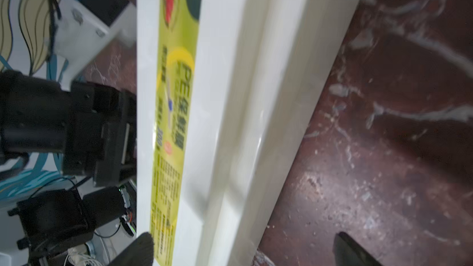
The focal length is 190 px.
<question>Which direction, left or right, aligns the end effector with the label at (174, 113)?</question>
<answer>Left</answer>
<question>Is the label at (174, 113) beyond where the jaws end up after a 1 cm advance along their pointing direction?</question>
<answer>Yep</answer>
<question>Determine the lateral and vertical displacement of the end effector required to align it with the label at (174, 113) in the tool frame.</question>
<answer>Left 3.6 cm; up 5.1 cm</answer>
